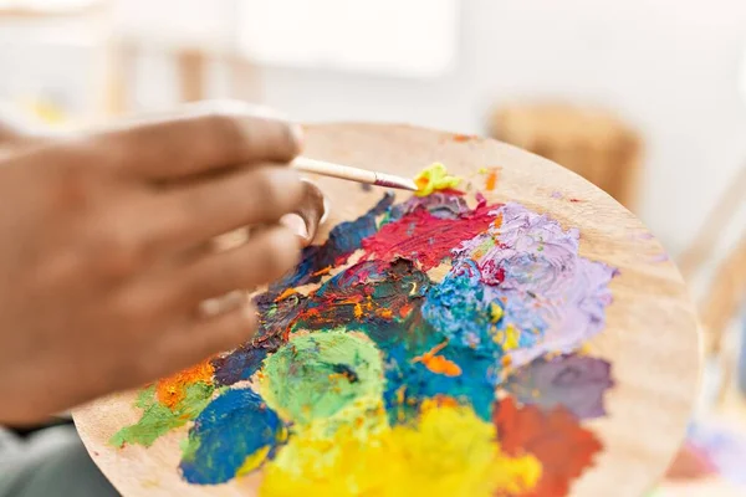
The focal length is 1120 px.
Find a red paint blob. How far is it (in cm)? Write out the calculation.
Location: (427, 236)
Edges: (364, 250), (494, 216)
Size in pixels = √((494 - 364)² + (250 - 216)²) = 134 px
Actual size ≈ 5.5 cm
Depth = focal length · actual size / size in pixels = 1120 · 5.5 / 134 = 46.0 cm
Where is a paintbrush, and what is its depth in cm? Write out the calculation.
Location: (352, 174)
Edges: (291, 162), (417, 188)
Size in pixels = √((417 - 291)² + (188 - 162)²) = 129 px
Actual size ≈ 5.0 cm
Depth = focal length · actual size / size in pixels = 1120 · 5.0 / 129 = 43.4 cm
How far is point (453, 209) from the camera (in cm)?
46.6
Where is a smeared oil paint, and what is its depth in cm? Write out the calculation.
Location: (542, 280)
Edges: (495, 211), (588, 338)
Size in pixels = √((588 - 495)² + (338 - 211)²) = 157 px
Actual size ≈ 5.9 cm
Depth = focal length · actual size / size in pixels = 1120 · 5.9 / 157 = 42.1 cm
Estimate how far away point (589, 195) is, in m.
0.444
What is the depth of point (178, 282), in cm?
34.8
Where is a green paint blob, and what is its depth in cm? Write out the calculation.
Location: (321, 374)
Edges: (261, 392), (381, 359)
Size in pixels = √((381 - 261)² + (392 - 359)²) = 124 px
Actual size ≈ 4.6 cm
Depth = focal length · actual size / size in pixels = 1120 · 4.6 / 124 = 41.5 cm
